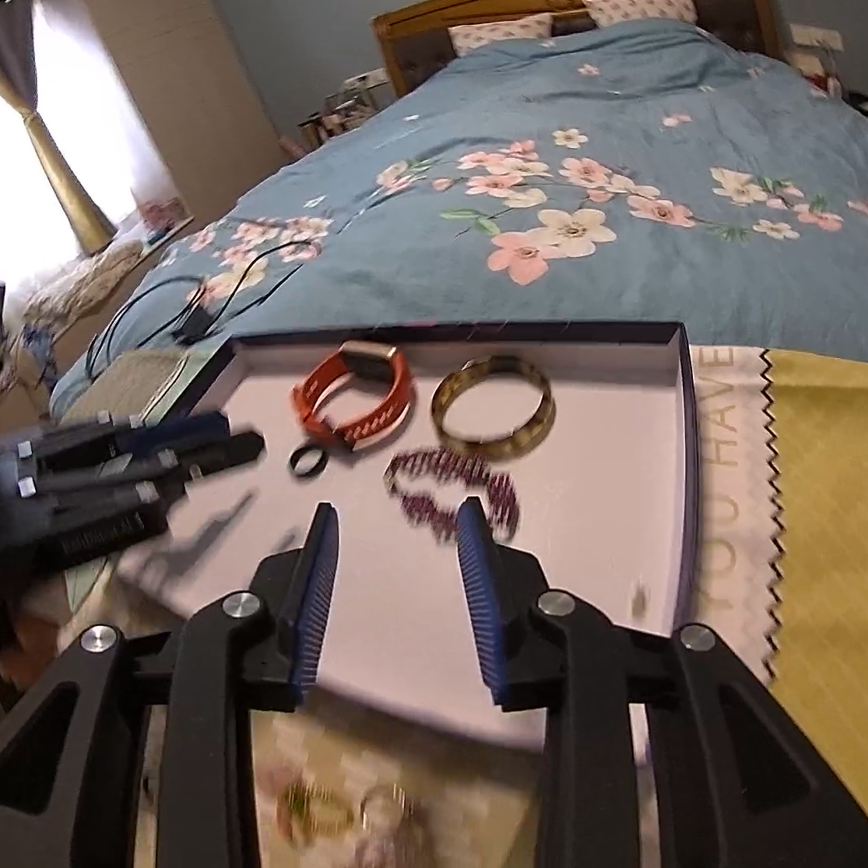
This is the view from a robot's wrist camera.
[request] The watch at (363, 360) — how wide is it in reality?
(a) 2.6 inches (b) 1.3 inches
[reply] (a) 2.6 inches
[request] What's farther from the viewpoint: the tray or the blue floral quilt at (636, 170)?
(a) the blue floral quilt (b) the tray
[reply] (a) the blue floral quilt
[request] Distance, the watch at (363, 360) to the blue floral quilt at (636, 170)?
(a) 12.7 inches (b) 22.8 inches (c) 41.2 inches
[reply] (b) 22.8 inches
